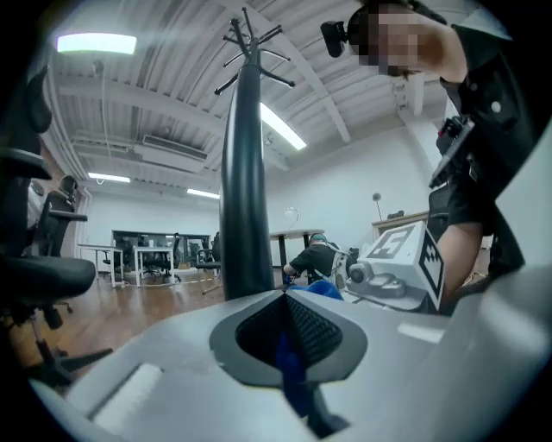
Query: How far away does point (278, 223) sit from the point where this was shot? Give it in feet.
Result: 12.0 feet
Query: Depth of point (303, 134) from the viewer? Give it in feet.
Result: 8.5 feet
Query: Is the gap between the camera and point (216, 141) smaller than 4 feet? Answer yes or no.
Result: no
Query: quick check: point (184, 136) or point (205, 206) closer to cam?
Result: point (184, 136)
